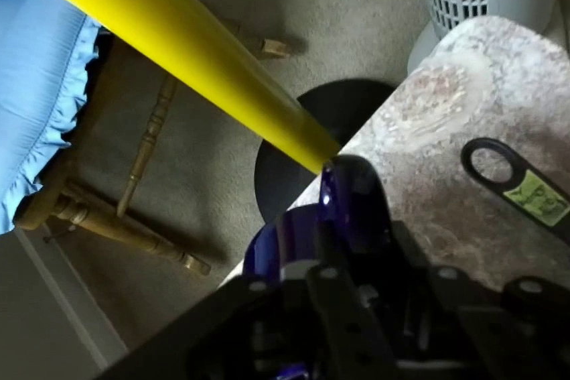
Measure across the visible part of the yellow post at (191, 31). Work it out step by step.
Real size ≈ 5.9 cm
Endpoints: (165, 68), (207, 9)
Apparent size = √((207 - 165)² + (68 - 9)²) = 72 px
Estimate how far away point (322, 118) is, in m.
0.905
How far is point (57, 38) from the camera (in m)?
0.596
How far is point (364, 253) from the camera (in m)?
0.150
